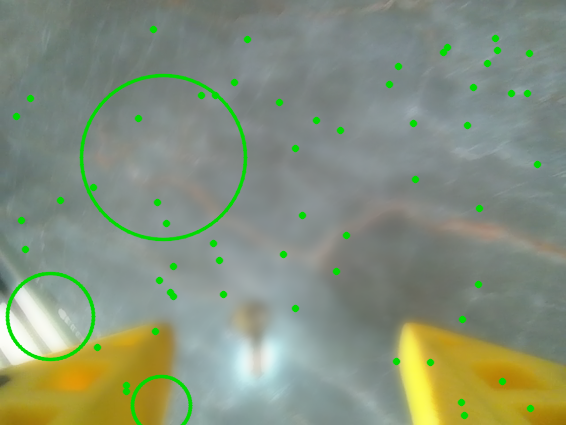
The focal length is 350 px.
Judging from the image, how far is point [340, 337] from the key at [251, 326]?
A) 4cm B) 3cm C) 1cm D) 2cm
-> A
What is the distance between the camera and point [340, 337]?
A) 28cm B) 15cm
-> B
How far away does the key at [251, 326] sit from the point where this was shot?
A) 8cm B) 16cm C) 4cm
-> B
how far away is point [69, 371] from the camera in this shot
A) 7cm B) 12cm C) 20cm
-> A
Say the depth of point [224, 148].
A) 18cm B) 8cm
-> A
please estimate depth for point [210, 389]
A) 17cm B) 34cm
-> A
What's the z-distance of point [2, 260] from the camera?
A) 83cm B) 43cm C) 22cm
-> C
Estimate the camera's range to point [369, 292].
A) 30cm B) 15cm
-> B
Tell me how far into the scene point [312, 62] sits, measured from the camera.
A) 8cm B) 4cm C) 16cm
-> C
